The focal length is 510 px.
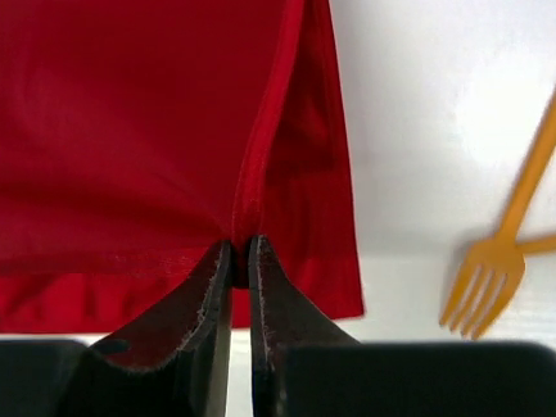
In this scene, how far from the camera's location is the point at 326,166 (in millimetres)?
241

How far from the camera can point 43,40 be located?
28.0 cm

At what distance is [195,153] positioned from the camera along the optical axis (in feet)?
0.84

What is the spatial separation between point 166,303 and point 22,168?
0.24 m

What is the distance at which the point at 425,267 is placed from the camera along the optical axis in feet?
0.77

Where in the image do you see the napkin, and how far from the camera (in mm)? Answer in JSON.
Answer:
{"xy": [78, 104], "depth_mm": 274}

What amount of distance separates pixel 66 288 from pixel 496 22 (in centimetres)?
25.9

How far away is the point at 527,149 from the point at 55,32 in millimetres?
251

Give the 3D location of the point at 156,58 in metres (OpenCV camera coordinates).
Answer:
(-0.064, -0.079, 0.262)

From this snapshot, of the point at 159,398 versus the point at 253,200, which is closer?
the point at 159,398

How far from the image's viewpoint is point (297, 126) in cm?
24.1

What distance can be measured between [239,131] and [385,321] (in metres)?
0.12

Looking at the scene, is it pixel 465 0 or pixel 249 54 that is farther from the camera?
pixel 249 54

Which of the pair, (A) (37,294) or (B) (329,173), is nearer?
(B) (329,173)

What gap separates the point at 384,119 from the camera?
234mm

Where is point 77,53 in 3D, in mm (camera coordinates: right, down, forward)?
(-112, -87, 274)

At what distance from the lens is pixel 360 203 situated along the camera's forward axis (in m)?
0.24

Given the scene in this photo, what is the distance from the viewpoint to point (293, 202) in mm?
244
